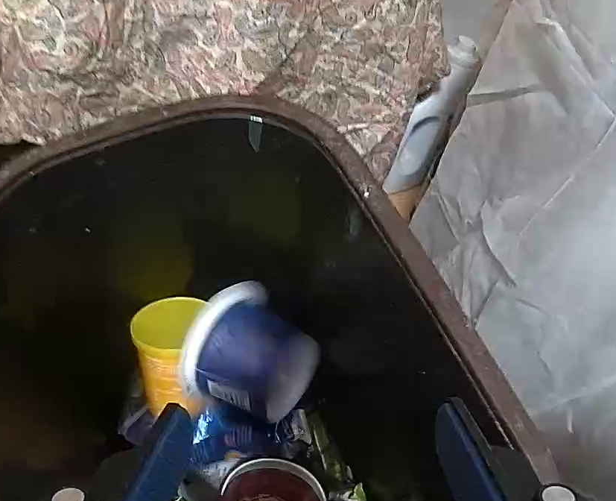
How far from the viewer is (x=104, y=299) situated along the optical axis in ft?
0.969

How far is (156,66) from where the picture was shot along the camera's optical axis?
0.478m

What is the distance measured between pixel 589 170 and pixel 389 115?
355 millimetres

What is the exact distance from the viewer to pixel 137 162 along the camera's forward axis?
23.3 cm

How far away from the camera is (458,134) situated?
1.599 ft

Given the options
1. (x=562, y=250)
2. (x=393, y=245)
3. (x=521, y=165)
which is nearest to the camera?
(x=393, y=245)

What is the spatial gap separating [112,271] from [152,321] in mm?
58

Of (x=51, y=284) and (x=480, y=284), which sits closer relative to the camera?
(x=51, y=284)

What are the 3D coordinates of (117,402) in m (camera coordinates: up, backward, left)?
(-0.119, -0.332, 0.154)

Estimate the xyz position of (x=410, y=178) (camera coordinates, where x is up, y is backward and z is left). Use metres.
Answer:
(0.121, -0.742, -0.168)

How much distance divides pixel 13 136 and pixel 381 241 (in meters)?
0.486

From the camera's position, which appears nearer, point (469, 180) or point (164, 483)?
point (164, 483)

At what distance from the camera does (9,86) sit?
16.25 inches

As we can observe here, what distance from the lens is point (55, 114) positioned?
0.452 meters

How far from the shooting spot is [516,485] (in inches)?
2.92

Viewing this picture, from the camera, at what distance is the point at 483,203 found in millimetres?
444

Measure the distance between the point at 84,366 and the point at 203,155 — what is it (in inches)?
7.03

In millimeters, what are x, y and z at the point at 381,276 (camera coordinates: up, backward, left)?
(-12, -215, -35)

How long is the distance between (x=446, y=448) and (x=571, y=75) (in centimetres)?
31.8

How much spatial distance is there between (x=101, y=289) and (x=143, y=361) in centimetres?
6.4

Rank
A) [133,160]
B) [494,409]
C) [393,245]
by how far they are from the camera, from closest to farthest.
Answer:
[494,409] → [393,245] → [133,160]

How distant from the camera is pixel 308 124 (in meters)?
0.234

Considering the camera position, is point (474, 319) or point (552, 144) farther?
point (474, 319)
